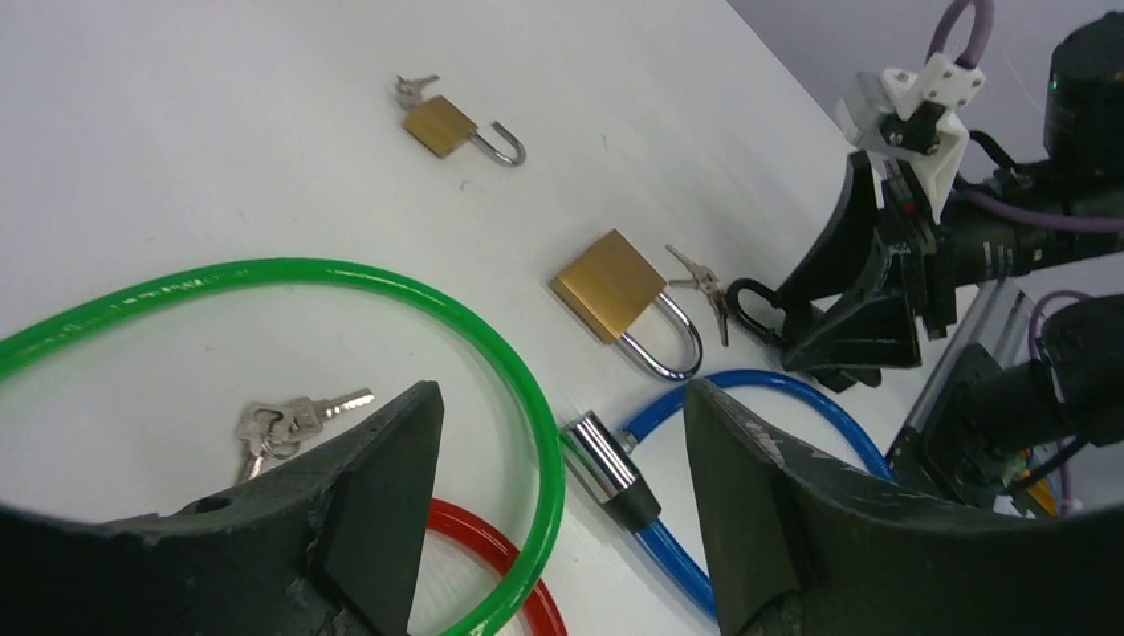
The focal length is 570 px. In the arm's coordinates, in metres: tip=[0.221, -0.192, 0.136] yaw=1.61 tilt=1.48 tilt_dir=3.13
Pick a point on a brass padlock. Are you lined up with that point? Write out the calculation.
Brass padlock: at (606, 285)
Where the gripper would land, going straight down: (435, 512)
Offset right in the picture ≈ 0.080 m
Offset up in the picture ≈ 0.136 m
Picture right, in the arm's axes = (cos(yaw), sin(yaw)) = (cos(1.61), sin(1.61)) = (-0.039, 0.999)
Picture up, in the arm's axes = (-sin(yaw), cos(yaw)) = (-0.999, -0.039)
Move = offset right × picture right + offset up × picture up = 0.080 × (-0.039, 0.999) + 0.136 × (-0.999, -0.039) = (-0.139, 0.075) m
New position = tip + move = (0.221, -0.192) + (-0.139, 0.075) = (0.082, -0.117) m
Length of the move = √((-0.139)² + 0.075²) = 0.158 m
Lined up (within 0.02 m)? 0.158 ≥ 0.02, so no
